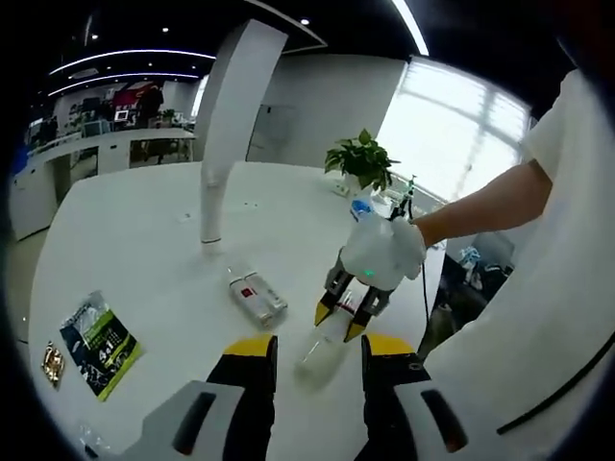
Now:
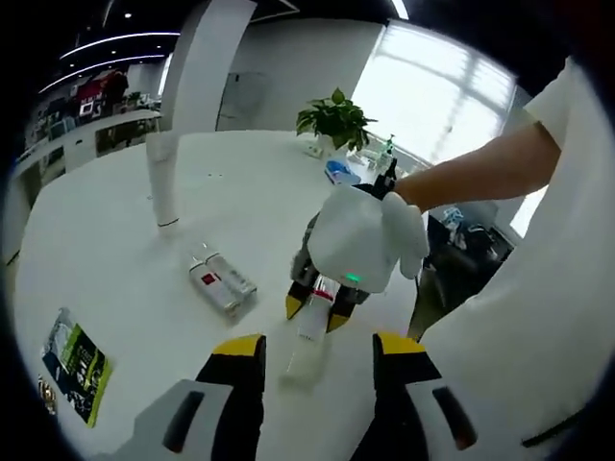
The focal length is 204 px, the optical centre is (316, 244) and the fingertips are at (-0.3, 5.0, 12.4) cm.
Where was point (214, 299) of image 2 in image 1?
[251, 310]
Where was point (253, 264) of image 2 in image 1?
[285, 285]
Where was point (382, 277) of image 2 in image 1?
[392, 276]
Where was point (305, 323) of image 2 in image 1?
[328, 329]
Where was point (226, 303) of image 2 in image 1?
[261, 313]
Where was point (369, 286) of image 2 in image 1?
[381, 283]
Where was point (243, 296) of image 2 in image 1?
[276, 310]
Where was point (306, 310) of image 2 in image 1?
[331, 319]
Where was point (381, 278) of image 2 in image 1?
[391, 277]
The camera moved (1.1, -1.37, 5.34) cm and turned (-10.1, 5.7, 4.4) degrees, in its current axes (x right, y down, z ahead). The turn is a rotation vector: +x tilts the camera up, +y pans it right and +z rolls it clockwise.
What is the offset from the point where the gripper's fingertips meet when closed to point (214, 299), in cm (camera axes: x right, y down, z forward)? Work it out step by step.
Match in image 1: (251, 310)
Lens distortion: too large to triangulate
Depth by eye ≈ 21.9 cm
Right of the camera ≈ -12.4 cm
Down from the camera ≈ 6.7 cm
From the fingertips = (right, down, depth) − fingertips = (-12.4, 6.7, 21.9) − (-0.3, 5.0, 12.4) = (-12.1, 1.7, 9.5) cm
If I closed now, would that point be between the fingertips? no
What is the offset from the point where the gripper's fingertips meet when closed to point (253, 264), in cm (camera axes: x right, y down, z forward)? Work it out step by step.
Match in image 1: (285, 285)
Lens distortion: too large to triangulate
Depth by eye ≈ 31.5 cm
Right of the camera ≈ -10.2 cm
Down from the camera ≈ 3.3 cm
From the fingertips = (right, down, depth) − fingertips = (-10.2, 3.3, 31.5) − (-0.3, 5.0, 12.4) = (-9.9, -1.7, 19.1) cm
If I closed now, would that point be between the fingertips? no
